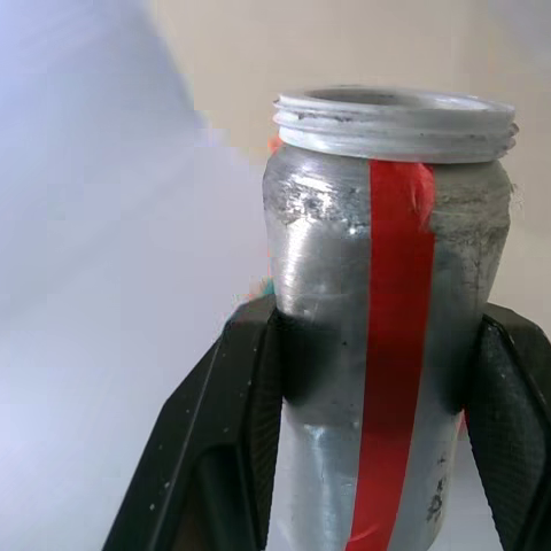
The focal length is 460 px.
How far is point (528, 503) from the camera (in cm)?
6.3
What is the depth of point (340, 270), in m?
0.07
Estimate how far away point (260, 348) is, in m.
0.07
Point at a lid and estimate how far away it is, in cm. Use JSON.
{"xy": [355, 121], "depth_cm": 6.4}
